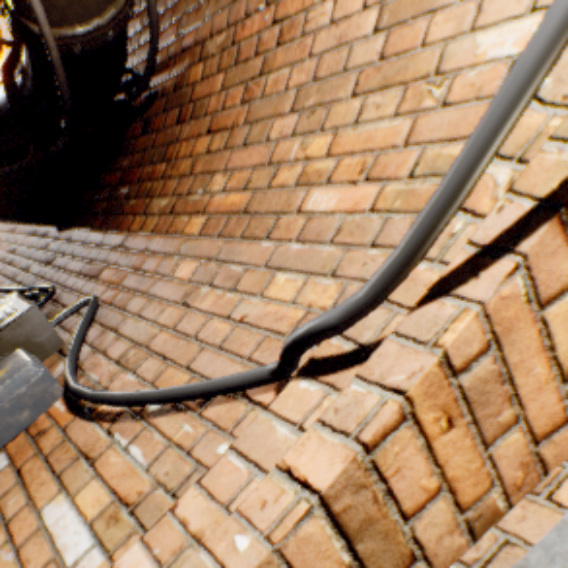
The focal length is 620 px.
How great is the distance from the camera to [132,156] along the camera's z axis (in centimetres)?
343

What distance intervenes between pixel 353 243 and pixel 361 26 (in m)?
0.78

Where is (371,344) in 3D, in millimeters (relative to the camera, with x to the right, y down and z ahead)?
(150, 116, 1146)

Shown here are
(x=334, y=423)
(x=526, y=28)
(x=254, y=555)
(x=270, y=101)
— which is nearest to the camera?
(x=254, y=555)

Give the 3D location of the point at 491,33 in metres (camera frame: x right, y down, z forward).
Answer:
(0.45, -0.55, 1.57)

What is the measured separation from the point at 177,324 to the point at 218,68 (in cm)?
135

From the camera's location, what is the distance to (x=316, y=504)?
853mm

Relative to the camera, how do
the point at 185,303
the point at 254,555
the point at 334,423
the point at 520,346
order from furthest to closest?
the point at 185,303 → the point at 520,346 → the point at 334,423 → the point at 254,555

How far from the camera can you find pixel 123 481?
4.69 feet

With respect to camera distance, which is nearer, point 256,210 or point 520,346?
point 520,346

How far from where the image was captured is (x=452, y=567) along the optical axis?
1025mm

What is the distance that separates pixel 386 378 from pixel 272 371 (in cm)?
44

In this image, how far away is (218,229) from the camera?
2208 millimetres

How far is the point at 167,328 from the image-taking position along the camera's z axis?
1970mm

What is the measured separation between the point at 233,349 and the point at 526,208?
0.83 meters

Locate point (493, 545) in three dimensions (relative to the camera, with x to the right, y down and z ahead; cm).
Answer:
(34, 44, 103)

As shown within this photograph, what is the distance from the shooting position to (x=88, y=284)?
285cm

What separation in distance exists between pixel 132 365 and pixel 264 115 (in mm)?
1030

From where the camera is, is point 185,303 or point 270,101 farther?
point 270,101

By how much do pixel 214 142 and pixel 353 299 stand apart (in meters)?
1.70

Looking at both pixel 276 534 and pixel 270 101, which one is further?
pixel 270 101

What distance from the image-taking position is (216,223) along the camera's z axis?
2.25m

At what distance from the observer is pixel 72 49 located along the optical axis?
258 centimetres
